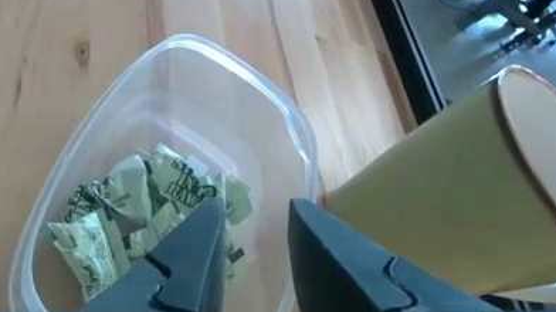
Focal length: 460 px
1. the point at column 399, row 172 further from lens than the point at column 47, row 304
Yes
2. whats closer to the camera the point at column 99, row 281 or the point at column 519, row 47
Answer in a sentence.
Comparing the point at column 99, row 281 with the point at column 519, row 47, the nearer to the camera is the point at column 99, row 281.
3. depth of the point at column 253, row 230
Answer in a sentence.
In this image, the depth of the point at column 253, row 230 is roughly 23.3 cm.
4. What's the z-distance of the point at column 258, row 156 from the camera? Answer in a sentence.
The camera sees the point at column 258, row 156 at a depth of 25.1 cm.
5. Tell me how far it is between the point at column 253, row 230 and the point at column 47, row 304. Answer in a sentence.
Going straight from the point at column 253, row 230 to the point at column 47, row 304 covers 10.3 cm.
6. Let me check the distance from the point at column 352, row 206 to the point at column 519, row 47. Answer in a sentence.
The Euclidean distance from the point at column 352, row 206 to the point at column 519, row 47 measures 372.1 cm.
